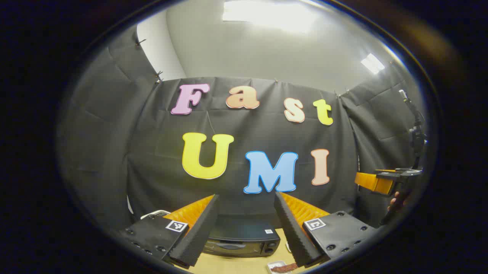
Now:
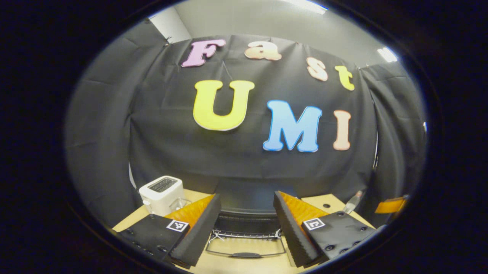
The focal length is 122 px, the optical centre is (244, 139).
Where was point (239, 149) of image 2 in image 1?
[223, 193]
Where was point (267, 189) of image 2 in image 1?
[250, 223]
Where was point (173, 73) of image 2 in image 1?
[163, 119]
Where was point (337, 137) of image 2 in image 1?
[315, 175]
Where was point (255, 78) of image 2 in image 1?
[235, 130]
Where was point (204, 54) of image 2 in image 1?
[190, 101]
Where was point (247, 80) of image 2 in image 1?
[227, 134]
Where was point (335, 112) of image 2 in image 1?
[312, 152]
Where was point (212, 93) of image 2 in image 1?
[198, 145]
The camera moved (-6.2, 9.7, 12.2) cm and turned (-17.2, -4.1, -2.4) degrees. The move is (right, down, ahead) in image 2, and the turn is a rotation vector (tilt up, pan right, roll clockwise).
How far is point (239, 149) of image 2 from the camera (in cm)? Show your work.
Same point in image 1: (223, 193)
Lens distortion: too large to triangulate
Depth ≈ 65.6 cm
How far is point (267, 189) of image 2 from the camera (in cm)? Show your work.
Same point in image 1: (250, 223)
Lens distortion: too large to triangulate
Depth ≈ 48.5 cm
